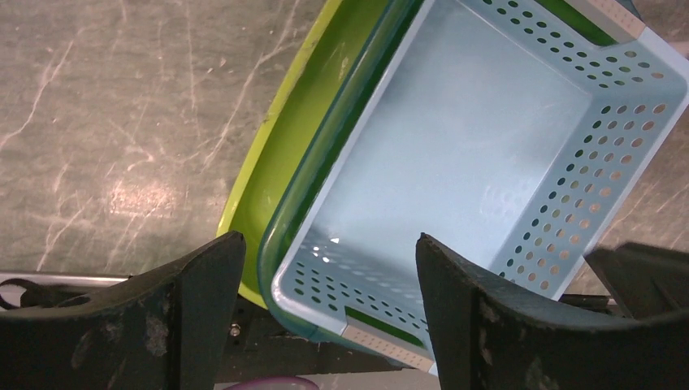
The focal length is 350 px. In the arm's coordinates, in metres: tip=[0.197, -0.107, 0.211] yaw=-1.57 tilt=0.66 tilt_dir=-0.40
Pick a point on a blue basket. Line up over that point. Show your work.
Blue basket: pixel (517, 119)
Spot straight below the gripper: (294, 184)
Error right in the image ≈ 0.227 m
Error up in the image ≈ 0.037 m
Image right, in the arm's axes = (cos(yaw), sin(yaw)) = (cos(-1.57), sin(-1.57)) = (0.001, -1.000)
Image up, in the arm's axes = (-sin(yaw), cos(yaw)) = (1.000, 0.001)
Move = error right · image right + error up · image up = 0.227 · (0.001, -1.000) + 0.037 · (1.000, 0.001) = (0.037, -0.227) m
Target = tip + move = (0.197, -0.107) + (0.037, -0.227) = (0.234, -0.334) m
Length of the move = √(0.037² + (-0.227)²) = 0.230 m
Already lined up (within 0.02 m)? 0.230 ≥ 0.02, so no
